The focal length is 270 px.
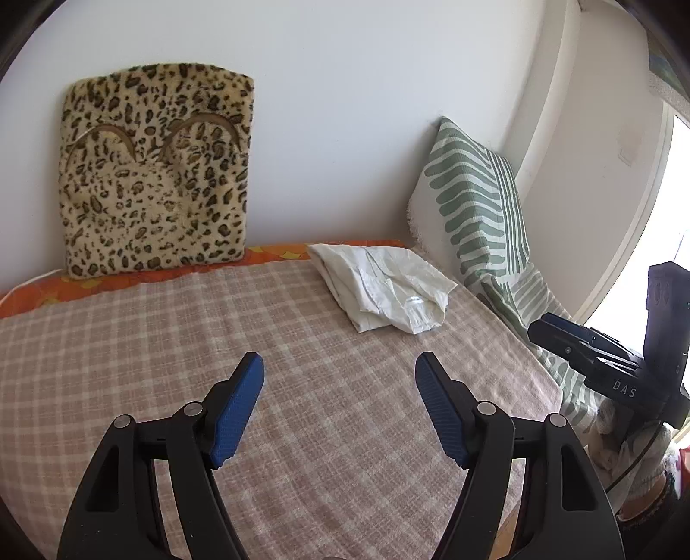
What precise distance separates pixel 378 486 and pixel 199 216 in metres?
0.47

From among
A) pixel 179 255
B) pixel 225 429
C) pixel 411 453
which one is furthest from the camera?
pixel 179 255

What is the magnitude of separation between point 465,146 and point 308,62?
564 mm

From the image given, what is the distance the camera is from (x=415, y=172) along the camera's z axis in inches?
29.15

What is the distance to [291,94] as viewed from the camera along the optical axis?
0.42 m

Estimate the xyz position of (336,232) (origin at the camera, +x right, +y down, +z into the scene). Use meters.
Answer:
(-0.004, -0.152, 0.726)

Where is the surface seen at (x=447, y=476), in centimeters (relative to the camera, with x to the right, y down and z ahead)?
(14.2, 24.5, 26.2)

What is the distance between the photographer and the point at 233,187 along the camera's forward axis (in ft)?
1.35

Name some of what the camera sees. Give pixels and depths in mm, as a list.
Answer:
- bed (173, 345): 298 mm

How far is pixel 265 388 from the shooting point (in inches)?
11.91

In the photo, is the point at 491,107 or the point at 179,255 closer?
the point at 179,255

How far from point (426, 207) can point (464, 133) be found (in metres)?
0.31

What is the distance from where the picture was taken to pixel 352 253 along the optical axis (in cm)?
50.1

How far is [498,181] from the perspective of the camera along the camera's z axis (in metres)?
0.87

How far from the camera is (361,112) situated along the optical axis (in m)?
0.53

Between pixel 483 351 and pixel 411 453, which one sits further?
pixel 483 351

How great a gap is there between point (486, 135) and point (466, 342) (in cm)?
81.8

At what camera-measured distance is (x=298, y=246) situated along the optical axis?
59.6 cm
